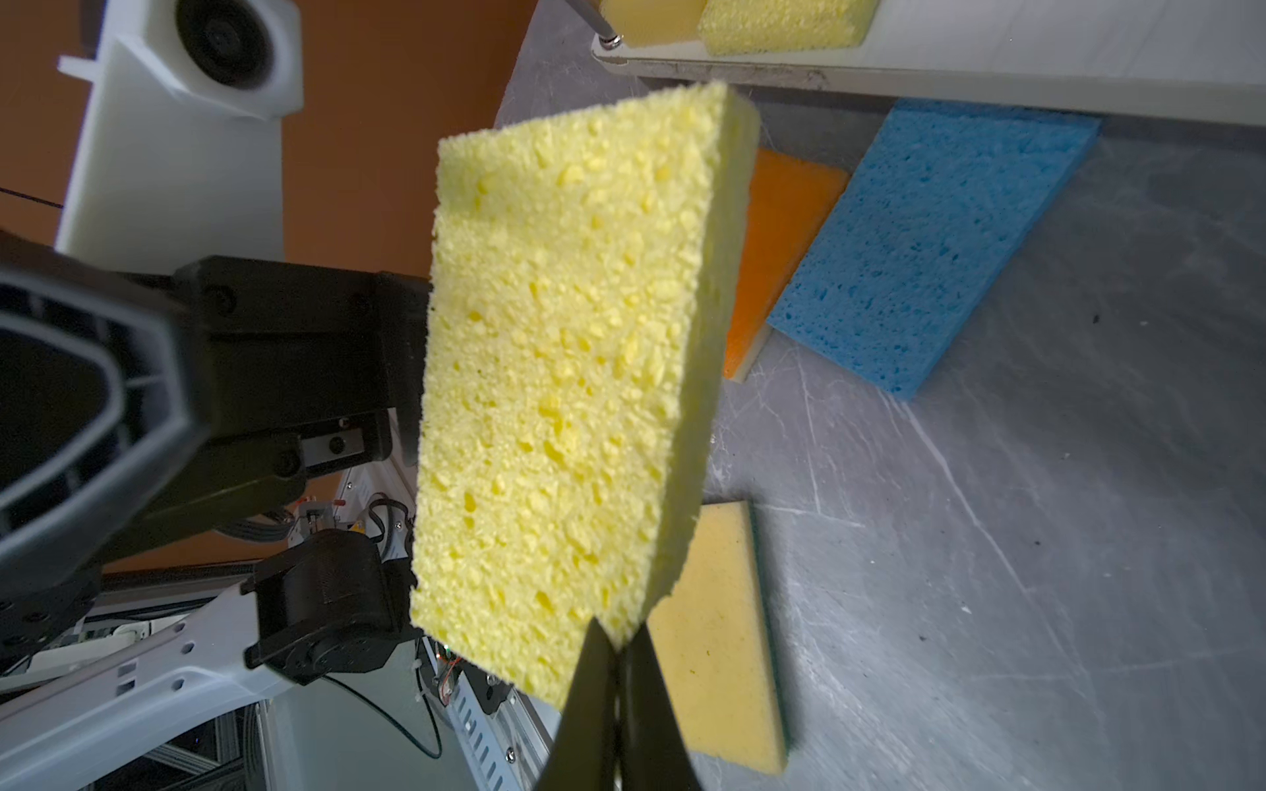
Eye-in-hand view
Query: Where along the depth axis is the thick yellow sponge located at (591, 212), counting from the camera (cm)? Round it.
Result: 8 centimetres.
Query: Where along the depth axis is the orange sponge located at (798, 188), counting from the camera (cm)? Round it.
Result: 24 centimetres.
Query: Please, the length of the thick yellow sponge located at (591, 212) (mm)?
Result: 111 millimetres.
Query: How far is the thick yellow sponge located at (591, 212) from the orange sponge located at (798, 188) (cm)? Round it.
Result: 20 centimetres.
